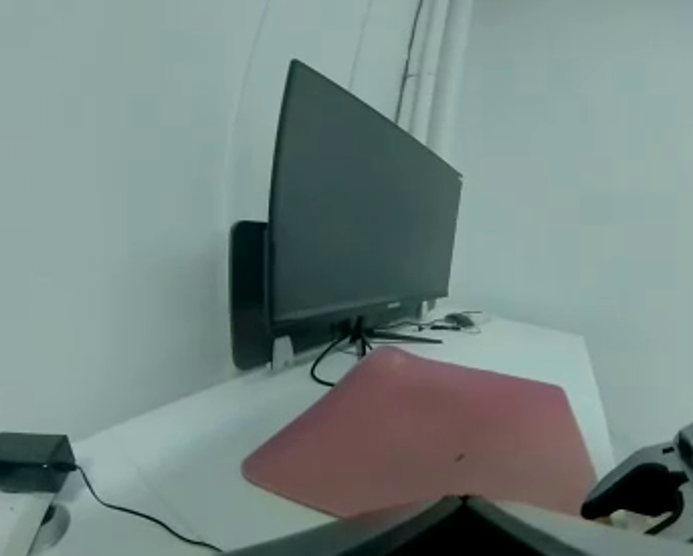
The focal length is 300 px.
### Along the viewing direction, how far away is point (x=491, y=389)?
Roughly 48.1 centimetres

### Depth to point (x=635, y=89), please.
Roughly 74.6 centimetres

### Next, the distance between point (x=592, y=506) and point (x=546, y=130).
Roughly 121.5 centimetres

